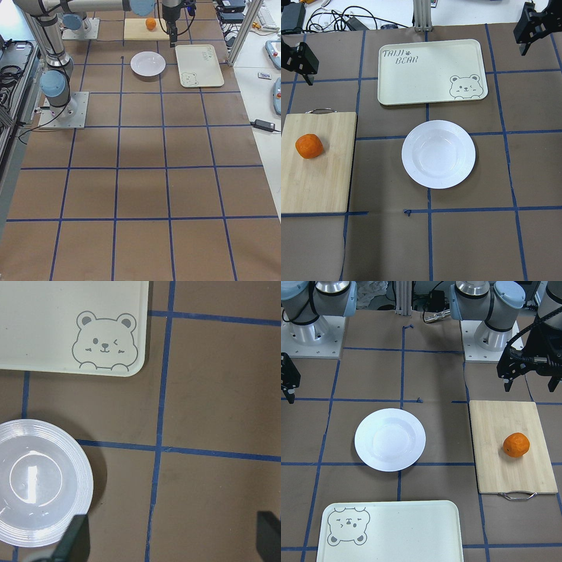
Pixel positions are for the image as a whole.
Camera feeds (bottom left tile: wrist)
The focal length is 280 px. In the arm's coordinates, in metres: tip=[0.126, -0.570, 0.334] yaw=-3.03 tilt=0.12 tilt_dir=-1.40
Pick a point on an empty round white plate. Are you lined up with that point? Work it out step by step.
Empty round white plate: at (26, 489)
Where the gripper would land: (159, 453)
Gap right in the image ≈ -0.241 m
Gap up in the image ≈ -0.062 m
Image right, in the arm's axes = (cos(yaw), sin(yaw)) = (cos(-3.03), sin(-3.03)) = (-0.994, -0.111)
Image up, in the arm's axes = (-sin(yaw), cos(yaw)) = (0.111, -0.994)
Move = gap right × image right + gap up × image up = -0.241 × (-0.994, -0.111) + (-0.062) × (0.111, -0.994) = (0.233, 0.088) m
New position = tip + move = (0.126, -0.570) + (0.233, 0.088) = (0.359, -0.482) m
Length of the move = √(0.233² + 0.088²) = 0.249 m
Lined up (within 0.02 m)? 0.249 ≥ 0.02, so no
